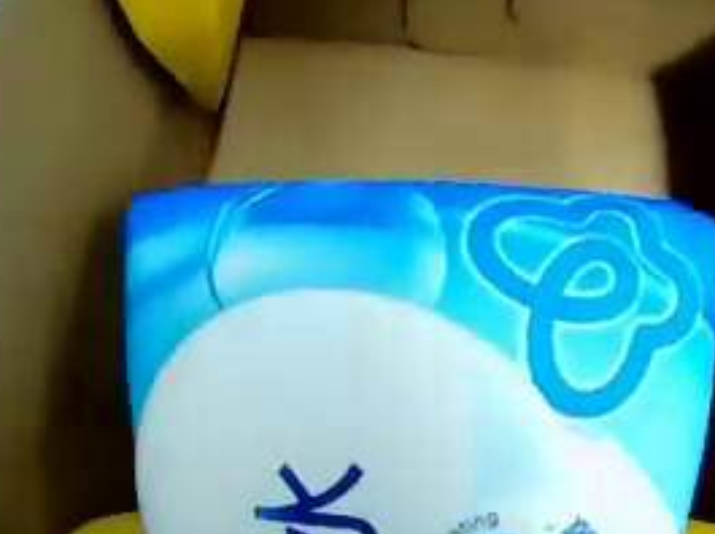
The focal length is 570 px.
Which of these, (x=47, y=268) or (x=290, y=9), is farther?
(x=290, y=9)

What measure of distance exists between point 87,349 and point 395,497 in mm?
66

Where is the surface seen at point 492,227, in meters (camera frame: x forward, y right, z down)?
(0.069, 0.017, -0.005)

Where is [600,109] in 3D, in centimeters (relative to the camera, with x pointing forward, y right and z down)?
(14.2, 6.6, -4.4)

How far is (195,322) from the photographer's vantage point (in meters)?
0.073

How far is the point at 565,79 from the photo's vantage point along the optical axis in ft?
0.471

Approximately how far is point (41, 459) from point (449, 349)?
0.072 meters

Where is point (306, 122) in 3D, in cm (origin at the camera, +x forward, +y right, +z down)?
(14.7, -1.4, -3.8)

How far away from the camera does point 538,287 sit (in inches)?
2.65

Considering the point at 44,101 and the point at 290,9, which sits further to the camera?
the point at 290,9

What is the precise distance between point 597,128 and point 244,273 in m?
0.112

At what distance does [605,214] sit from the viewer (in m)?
0.069

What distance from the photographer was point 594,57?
5.32 inches

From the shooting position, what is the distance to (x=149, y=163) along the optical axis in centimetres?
11.3

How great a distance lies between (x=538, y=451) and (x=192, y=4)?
85mm

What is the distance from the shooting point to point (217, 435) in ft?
0.223

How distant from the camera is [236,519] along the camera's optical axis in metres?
0.066

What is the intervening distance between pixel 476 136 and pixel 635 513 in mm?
106

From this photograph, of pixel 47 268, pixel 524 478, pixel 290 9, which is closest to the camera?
pixel 524 478

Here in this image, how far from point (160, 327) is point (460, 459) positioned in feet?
0.141

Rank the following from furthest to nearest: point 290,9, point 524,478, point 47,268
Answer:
point 290,9 > point 47,268 > point 524,478

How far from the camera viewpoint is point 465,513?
61 mm

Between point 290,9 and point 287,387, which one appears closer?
point 287,387
